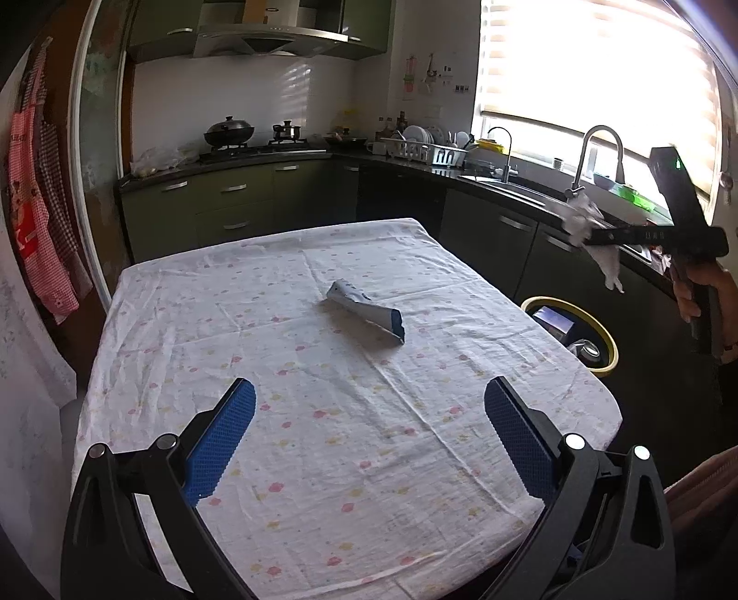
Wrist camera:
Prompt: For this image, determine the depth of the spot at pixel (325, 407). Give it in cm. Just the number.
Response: 23.8

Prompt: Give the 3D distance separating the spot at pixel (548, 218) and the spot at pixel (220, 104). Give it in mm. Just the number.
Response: 1992

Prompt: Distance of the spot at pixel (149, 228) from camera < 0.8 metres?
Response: No

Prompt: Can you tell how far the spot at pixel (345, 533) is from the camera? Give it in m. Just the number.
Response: 0.147

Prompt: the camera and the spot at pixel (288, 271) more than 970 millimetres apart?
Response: No

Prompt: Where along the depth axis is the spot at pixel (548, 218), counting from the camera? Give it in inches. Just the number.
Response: 28.5

